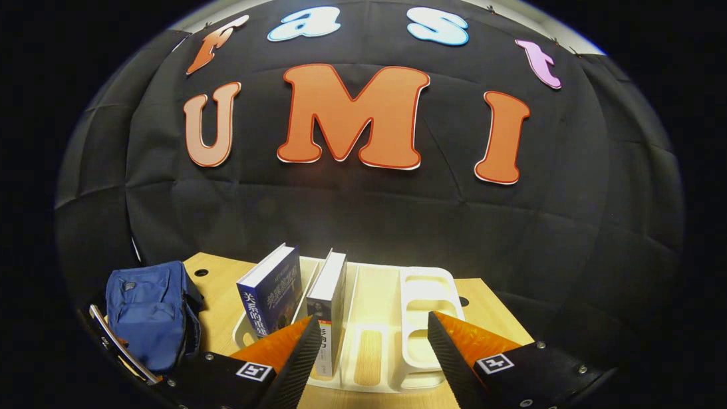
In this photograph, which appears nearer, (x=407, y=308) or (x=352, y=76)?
(x=407, y=308)

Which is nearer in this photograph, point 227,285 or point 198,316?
point 198,316

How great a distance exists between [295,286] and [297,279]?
0.019 meters

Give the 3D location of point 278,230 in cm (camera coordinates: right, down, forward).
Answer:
(-25.1, 8.3, 59.0)

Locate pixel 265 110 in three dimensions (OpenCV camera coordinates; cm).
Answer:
(-25.7, -28.9, 47.0)

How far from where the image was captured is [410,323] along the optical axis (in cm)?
28.1

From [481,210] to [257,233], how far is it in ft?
2.164

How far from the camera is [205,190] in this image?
0.559 m

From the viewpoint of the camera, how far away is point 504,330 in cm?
36.1

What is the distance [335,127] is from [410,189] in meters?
0.247

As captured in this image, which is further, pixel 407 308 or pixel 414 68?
pixel 414 68

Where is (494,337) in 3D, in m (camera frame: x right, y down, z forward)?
(0.076, 0.084, 0.082)

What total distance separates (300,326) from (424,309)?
0.266 metres

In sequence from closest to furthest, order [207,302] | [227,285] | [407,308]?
[407,308] < [207,302] < [227,285]

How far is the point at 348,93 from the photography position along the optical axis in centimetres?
44.3

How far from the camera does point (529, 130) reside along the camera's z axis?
43.8 cm

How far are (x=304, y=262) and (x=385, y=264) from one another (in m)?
0.274

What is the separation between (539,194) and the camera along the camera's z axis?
18.98 inches

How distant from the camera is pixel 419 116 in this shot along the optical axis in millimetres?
453

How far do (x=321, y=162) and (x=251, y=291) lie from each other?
0.376m

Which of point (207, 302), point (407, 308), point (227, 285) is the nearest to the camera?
point (407, 308)

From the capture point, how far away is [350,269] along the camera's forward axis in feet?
1.284

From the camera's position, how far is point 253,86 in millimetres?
448
